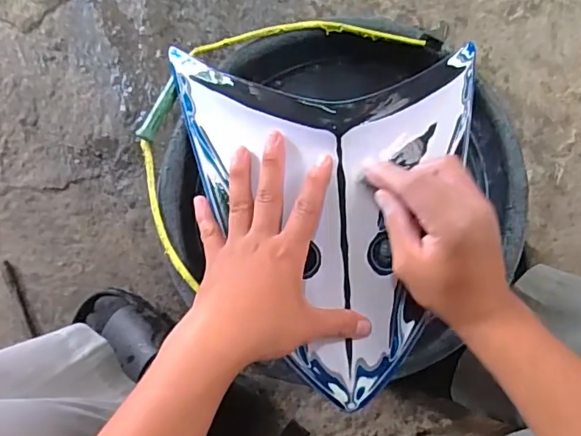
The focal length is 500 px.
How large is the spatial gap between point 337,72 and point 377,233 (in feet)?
0.633

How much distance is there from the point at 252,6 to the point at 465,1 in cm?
31.7

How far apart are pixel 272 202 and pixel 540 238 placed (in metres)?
0.470

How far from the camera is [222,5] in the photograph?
2.493 feet

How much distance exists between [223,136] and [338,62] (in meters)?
0.163

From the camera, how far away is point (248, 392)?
0.674m

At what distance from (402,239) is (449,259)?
44mm

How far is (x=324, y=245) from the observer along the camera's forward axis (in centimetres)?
41.2

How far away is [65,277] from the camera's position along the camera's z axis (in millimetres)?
713

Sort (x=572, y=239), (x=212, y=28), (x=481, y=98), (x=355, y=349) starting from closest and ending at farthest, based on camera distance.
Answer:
(x=355, y=349)
(x=481, y=98)
(x=572, y=239)
(x=212, y=28)

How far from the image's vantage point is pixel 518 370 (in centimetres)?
33.8

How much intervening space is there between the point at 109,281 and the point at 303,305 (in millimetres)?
417

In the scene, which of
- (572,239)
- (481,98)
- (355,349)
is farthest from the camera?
(572,239)

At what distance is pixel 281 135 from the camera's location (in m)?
0.409

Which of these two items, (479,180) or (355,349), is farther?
(479,180)

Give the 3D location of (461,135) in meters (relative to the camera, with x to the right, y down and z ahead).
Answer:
(0.155, -0.074, 0.444)

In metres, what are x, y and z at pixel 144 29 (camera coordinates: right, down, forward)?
(-0.209, -0.274, 0.763)

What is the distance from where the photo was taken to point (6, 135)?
2.445 ft

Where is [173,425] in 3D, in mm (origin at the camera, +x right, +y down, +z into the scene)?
(-68, 123, 306)

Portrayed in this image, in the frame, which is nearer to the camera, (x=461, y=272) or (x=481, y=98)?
(x=461, y=272)

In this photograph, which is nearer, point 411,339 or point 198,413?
point 198,413

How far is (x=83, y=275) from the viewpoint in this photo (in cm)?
71.1

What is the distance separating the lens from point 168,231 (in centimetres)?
44.6
